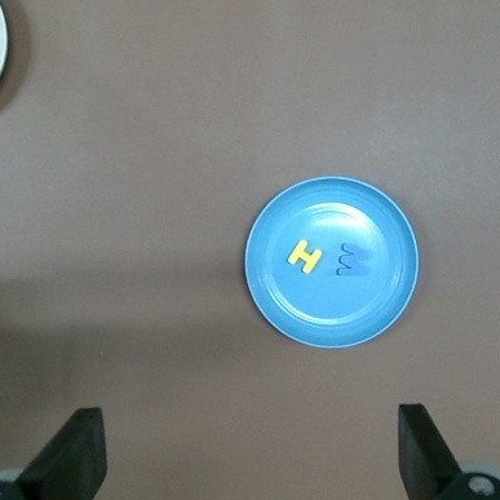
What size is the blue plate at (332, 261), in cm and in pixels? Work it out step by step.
Real size ≈ 19.8 cm
Opposite edges: (246, 262), (419, 262)
Size in pixels = 419 − 246 = 173 px
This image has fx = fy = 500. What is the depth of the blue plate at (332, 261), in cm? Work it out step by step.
Depth = focal length × real size / size in pixels = 500 × 19.8 / 173 = 57.2 cm
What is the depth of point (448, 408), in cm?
59.7
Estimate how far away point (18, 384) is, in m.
0.62
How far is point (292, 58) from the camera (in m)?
0.59
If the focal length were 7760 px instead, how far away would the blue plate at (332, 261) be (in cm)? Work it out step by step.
Depth = focal length × real size / size in pixels = 7760 × 19.8 / 173 = 888.1 cm
